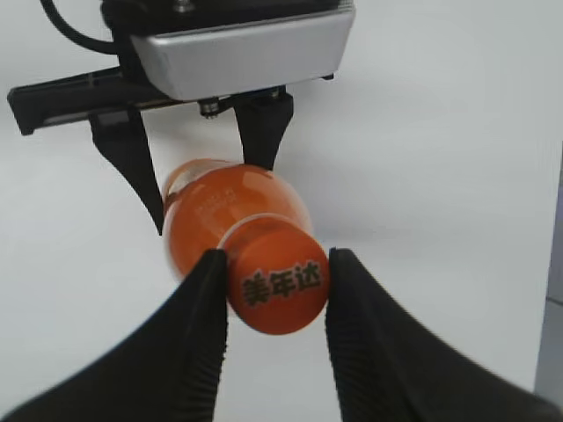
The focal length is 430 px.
Say the depth of the orange cap near (279,283). I need it in cm. Roughly is fine.
~11 centimetres
Distance from camera: which is greater, pixel (538,61) or pixel (182,323)?
Pixel (538,61)
Work out how far pixel (98,398) is from the camera's viewpoint. I need it in cm. Roughly is fine.
~6 centimetres
Guess how far pixel (281,105) is from the lens. I need it in cm. Roughly is fine.
~23 centimetres
depth of pixel (60,298)
I need it in cm. Roughly is fine.
~33 centimetres
quick q: pixel (152,181) farther from cam than pixel (447,384)? Write 1 for yes and 0 for no.
1
Give an estimate of the distance between the orange cap near (279,283) and pixel (281,105). I need it in cm. Roughly is fine.
~14 centimetres
